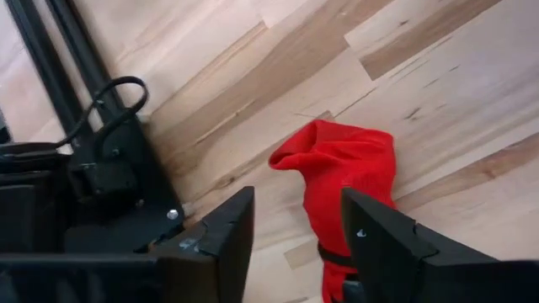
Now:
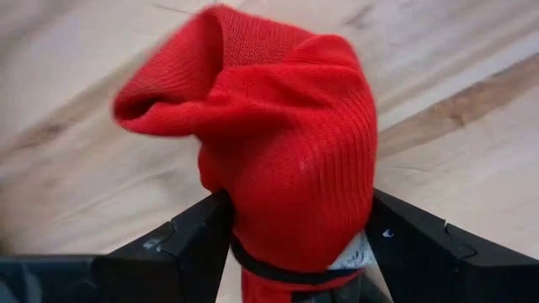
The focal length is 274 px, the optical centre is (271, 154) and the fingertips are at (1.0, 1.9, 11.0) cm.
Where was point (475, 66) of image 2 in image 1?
[495, 140]
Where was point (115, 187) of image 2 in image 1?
[264, 213]
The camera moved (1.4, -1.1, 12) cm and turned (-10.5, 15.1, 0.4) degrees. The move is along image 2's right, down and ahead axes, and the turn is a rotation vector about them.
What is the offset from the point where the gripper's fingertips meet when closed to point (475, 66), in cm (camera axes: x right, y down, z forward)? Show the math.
Match in image 1: (495, 140)
Lens distortion: small
With the camera's turn undone = (495, 140) rotated by (10.5, -15.1, -0.4) degrees = (397, 93)
Parallax in x = 397 - 475 = -78 px
Pixels from centre = 397 - 271 = 126 px
Depth = (focal length * move right - pixels from centre * move ahead) / parallax = (274 * 1.4 - 126 * 12) / (-78) = (383.6 - 1512) / (-78) = -1128.4 / (-78) = 14.5 cm
Right of the camera ≈ 11.0 cm
Down from the camera ≈ -4.7 cm
From the fingertips = (right, down, depth) - fingertips = (11.0, -4.7, 14.5) - (1.0, 1.9, 11.0) = (10.0, -6.6, 3.5) cm
Between the fingers? no
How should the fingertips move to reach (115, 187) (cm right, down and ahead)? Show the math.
Match in image 1: (264, 213)
Lens distortion: small
With the camera's turn undone = (264, 213) rotated by (10.5, -15.1, -0.4) degrees = (191, 163)
Parallax in x = 191 - 115 = 76 px
Pixels from centre = 191 - 271 = -80 px
Depth = (focal length * move right - pixels from centre * move ahead) / parallax = (274 * 1.4 - (-80) * 12) / 76 = (383.6 - (-960)) / 76 = 1343.6 / 76 = 17.7 cm
Right of the camera = (x - centre x) * depth / focal length = (115 - 271) * 17.7 / 274 = -10.1 cm
Down from the camera = (y - centre y) * depth / focal length = (187 - 154) * 17.7 / 274 = 2.1 cm
From the fingertips = (right, down, depth) - fingertips = (-10.1, 2.1, 17.7) - (1.0, 1.9, 11.0) = (-11.1, 0.2, 6.7) cm
Between the fingers? no
